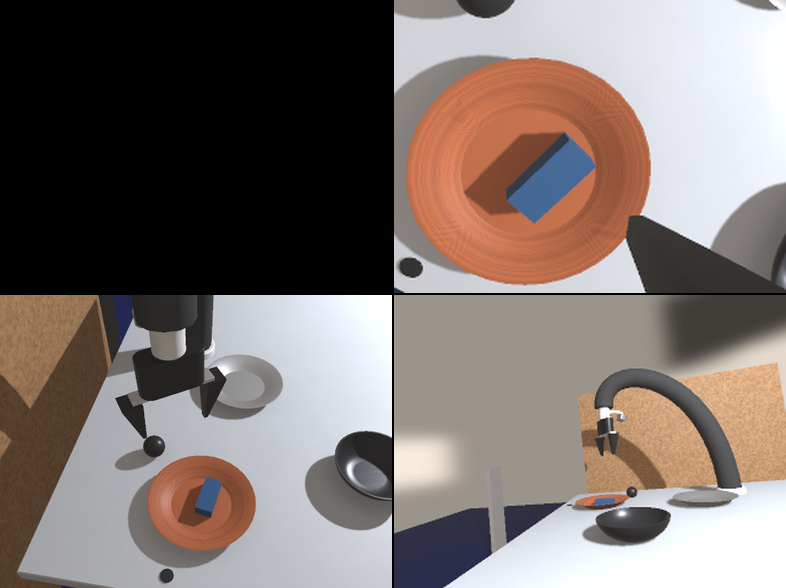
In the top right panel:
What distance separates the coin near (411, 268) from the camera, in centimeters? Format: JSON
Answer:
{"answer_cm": 32.6}
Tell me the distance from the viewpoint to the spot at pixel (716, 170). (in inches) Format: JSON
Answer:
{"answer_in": 14.2}
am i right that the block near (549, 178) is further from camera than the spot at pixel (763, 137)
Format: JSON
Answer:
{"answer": false}
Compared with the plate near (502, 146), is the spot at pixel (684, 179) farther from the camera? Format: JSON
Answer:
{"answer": true}
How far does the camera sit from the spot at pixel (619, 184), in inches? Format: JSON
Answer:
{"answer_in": 13.0}
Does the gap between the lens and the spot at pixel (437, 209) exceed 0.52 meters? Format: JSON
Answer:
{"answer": false}
